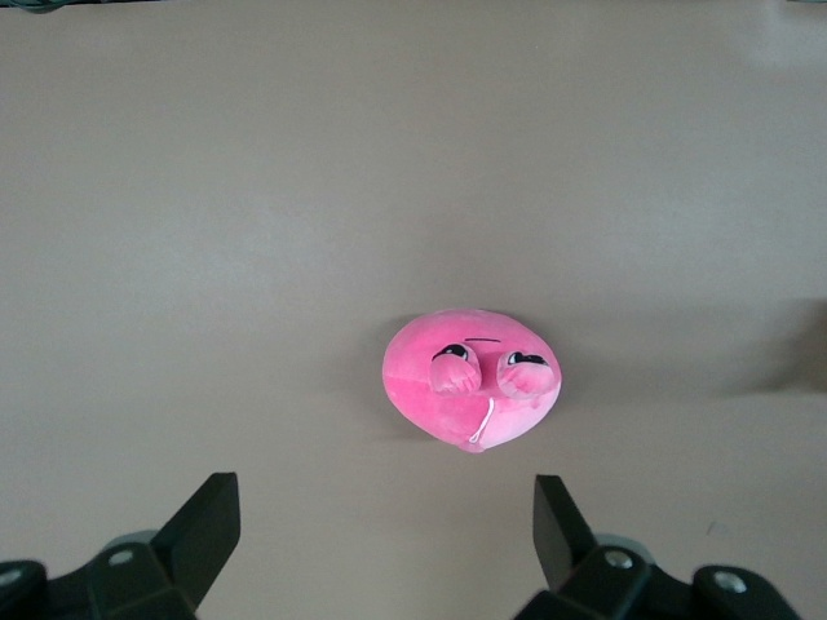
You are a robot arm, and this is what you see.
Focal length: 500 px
- The gripper needs to line up with the pink toy @ (469, 375); what side-to-side move does that take?
- right by 5.4 cm
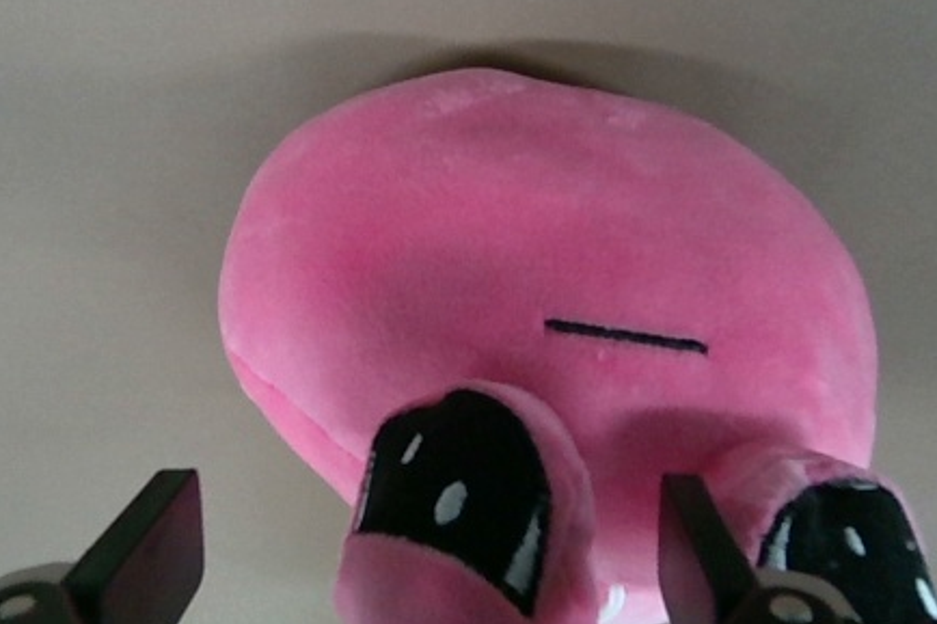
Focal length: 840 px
- The gripper needs to line up with the pink toy @ (514, 296); what side-to-side move does that take?
- right by 1.7 cm
